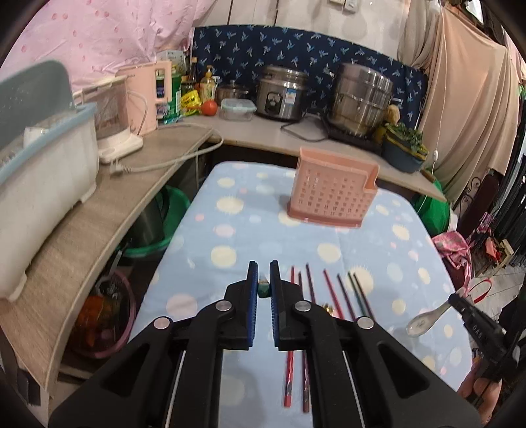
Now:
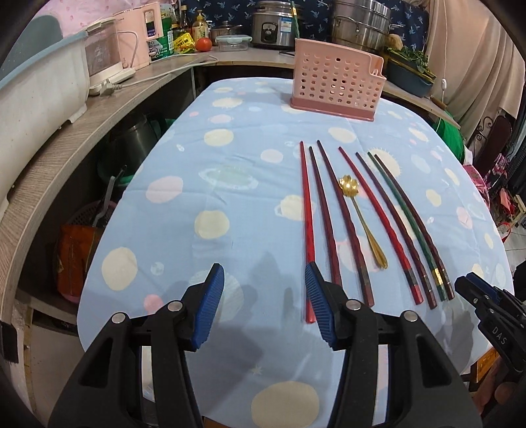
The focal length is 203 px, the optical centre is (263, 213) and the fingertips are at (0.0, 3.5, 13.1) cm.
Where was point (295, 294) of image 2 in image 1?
[277, 391]
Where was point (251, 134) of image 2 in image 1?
[250, 255]
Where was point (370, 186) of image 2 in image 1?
[342, 310]
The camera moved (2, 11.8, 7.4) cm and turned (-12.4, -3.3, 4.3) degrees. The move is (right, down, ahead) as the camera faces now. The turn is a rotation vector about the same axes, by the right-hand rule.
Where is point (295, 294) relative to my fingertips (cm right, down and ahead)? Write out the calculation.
In image 1: (277, 391)
Lens distortion: too large to triangulate
Estimated depth ~ 15.8 cm
Right of the camera ~ 2.6 cm
Down from the camera ~ 6.7 cm
From the fingertips = (right, down, depth) - fingertips = (2.6, 6.7, 15.8) - (0.0, 3.5, 13.1) = (2.6, 3.2, 2.7) cm
If I closed now, would that point be between the fingertips? no
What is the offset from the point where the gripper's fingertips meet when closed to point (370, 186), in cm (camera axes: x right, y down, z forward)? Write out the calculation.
In image 1: (342, 310)
Lens distortion: too large to triangulate
Estimated depth ~ 23.7 cm
Right of the camera ~ 13.9 cm
Down from the camera ~ -3.5 cm
From the fingertips = (right, down, depth) - fingertips = (13.9, -3.5, 23.7) - (0.0, 3.5, 13.1) = (13.9, -7.0, 10.6) cm
If I closed now, would that point be between the fingertips? no
